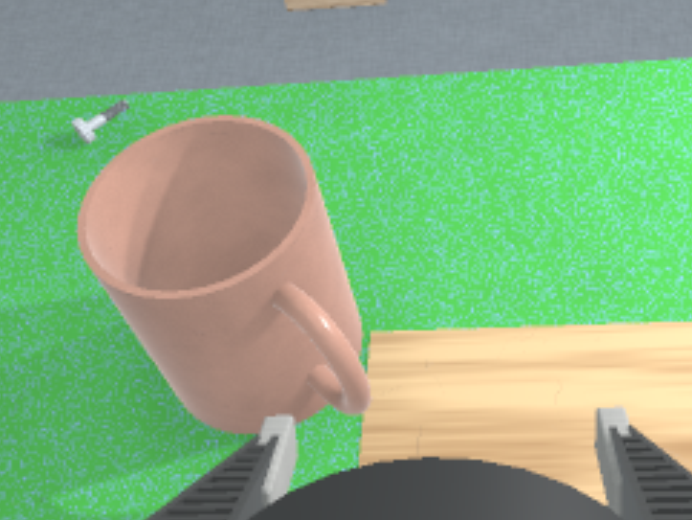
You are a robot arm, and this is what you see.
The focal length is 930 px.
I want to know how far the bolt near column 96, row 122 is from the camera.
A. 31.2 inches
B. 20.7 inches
B
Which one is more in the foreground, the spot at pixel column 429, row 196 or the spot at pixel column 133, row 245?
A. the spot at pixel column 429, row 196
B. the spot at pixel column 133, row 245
B
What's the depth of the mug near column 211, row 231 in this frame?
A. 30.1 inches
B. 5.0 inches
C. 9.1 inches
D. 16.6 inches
D
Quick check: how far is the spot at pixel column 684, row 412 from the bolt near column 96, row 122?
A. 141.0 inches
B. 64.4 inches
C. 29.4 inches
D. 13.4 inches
D
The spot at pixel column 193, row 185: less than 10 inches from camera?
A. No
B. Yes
A
